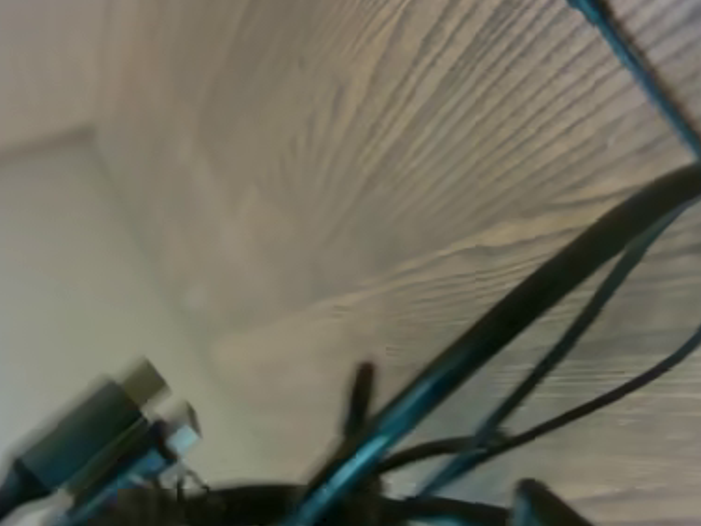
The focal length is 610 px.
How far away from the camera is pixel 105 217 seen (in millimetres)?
932

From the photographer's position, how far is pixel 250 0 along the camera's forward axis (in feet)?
1.365

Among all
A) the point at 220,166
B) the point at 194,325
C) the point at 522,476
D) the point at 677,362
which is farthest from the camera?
the point at 194,325

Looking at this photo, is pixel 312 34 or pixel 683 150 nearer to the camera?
pixel 683 150

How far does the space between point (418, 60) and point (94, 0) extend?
18.39 inches

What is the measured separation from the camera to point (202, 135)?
0.586 m

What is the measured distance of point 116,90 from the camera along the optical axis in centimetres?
73.6

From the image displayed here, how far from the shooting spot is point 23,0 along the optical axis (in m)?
0.587

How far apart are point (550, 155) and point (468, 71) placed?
57 millimetres

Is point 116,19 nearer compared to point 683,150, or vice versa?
point 683,150

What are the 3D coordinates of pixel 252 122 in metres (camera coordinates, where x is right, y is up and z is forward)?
(-0.079, 0.113, 0.492)

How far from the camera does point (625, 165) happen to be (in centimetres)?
24.8

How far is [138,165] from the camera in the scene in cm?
80.6

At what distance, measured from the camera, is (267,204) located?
1.765ft

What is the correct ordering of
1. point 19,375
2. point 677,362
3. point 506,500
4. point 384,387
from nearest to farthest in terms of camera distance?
1. point 677,362
2. point 506,500
3. point 384,387
4. point 19,375

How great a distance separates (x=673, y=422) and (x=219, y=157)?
440mm

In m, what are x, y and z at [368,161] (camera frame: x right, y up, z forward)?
(0.011, 0.065, 0.390)

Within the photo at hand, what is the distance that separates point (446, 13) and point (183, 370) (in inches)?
30.87

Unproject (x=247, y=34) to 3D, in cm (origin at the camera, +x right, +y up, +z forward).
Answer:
(-7.4, 16.4, 44.0)

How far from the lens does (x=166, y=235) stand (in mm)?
847

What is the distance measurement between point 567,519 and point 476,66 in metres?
0.250

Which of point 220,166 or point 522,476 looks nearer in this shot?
point 522,476

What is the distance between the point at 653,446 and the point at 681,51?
0.630 ft
